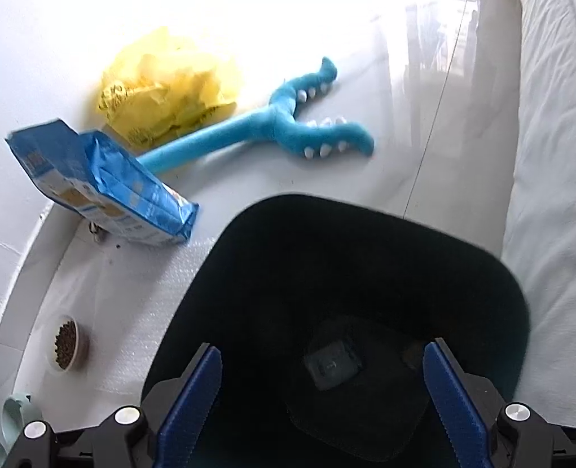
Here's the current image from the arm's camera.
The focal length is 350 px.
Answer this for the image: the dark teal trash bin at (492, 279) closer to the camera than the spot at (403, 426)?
yep
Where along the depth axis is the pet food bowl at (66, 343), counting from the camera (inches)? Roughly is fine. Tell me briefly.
About 23 in.
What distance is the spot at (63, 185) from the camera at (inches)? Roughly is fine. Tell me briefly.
Somewhere near 18 in.
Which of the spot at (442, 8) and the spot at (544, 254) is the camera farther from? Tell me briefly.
The spot at (442, 8) is the more distant one.
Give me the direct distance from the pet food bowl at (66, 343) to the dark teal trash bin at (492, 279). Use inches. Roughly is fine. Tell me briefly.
I'd say 29 in.
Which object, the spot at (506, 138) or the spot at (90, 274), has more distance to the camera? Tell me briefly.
The spot at (90, 274) is deeper.
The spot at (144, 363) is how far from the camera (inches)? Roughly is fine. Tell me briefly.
21 in from the camera.
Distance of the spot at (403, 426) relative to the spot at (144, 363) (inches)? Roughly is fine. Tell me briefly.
It comes to 17 in.
